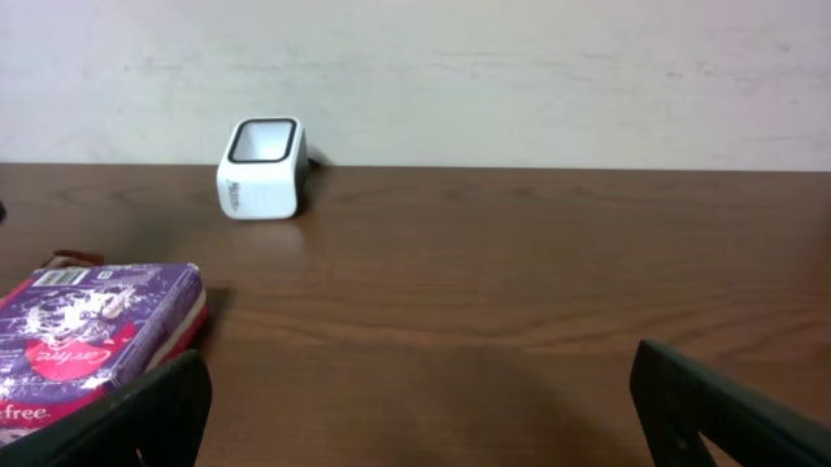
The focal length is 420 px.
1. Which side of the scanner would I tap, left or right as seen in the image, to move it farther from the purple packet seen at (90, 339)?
left
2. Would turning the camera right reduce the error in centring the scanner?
no
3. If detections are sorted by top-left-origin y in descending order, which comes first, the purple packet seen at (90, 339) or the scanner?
the purple packet
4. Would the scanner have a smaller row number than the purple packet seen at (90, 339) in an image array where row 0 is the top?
yes
